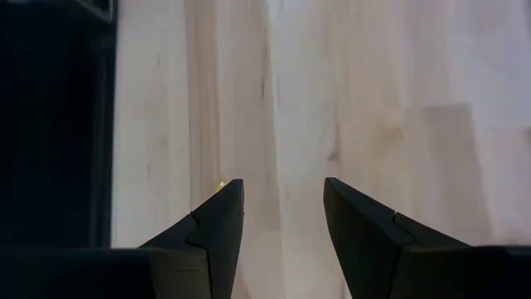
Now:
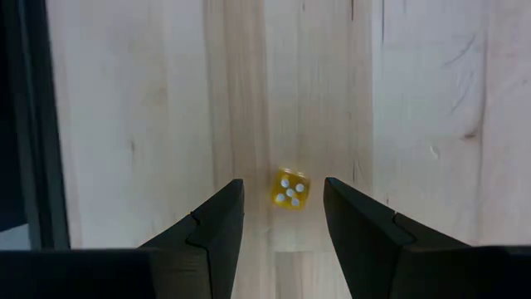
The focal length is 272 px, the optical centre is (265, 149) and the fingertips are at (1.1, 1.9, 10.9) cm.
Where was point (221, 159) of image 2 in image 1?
[195, 177]
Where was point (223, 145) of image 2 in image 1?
[195, 170]
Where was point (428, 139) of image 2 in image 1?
[308, 160]
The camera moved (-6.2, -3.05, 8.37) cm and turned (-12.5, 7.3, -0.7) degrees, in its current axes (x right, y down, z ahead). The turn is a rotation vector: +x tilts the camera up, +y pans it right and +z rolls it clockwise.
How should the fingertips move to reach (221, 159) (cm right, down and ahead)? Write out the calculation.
Same point in image 1: (195, 177)
Lens distortion: small
Without the rotation = (195, 177) rotated by (12.5, -7.3, 0.7) degrees = (156, 116)
Shift in x = 156 − 221 = -65 px
Pixels from centre = 156 − 265 = -109 px
Depth = (focal length × move right − pixels from centre × move ahead) / shift = (272 × (-6.2) − (-109) × 8.37) / (-65) = (-1686.4 − (-912.33)) / (-65) = -774.07 / (-65) = 11.9 cm
Right of the camera = (x − centre x) × depth / focal length = (221 − 265) × 11.9 / 272 = -1.9 cm
Down from the camera = (y − centre y) × depth / focal length = (159 − 149) × 11.9 / 272 = 0.4 cm
From the fingertips = (right, down, depth) − fingertips = (-1.9, 0.4, 11.9) − (1.1, 1.9, 10.9) = (-3.0, -1.5, 1.0) cm
Between the fingers? maybe
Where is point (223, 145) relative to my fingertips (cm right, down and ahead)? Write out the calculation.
Same point in image 1: (195, 170)
Lens distortion: small
Without the rotation = (195, 170) rotated by (12.5, -7.3, 0.7) degrees = (156, 109)
Shift in x = 156 − 223 = -67 px
Pixels from centre = 156 − 265 = -109 px
Depth = (focal length × move right − pixels from centre × move ahead) / shift = (272 × (-6.2) − (-109) × 8.37) / (-67) = (-1686.4 − (-912.33)) / (-67) = -774.07 / (-67) = 11.6 cm
Right of the camera = (x − centre x) × depth / focal length = (223 − 265) × 11.6 / 272 = -1.8 cm
Down from the camera = (y − centre y) × depth / focal length = (145 − 149) × 11.6 / 272 = -0.2 cm
From the fingertips = (right, down, depth) − fingertips = (-1.8, -0.2, 11.6) − (1.1, 1.9, 10.9) = (-2.9, -2.1, 0.7) cm
Between the fingers? maybe
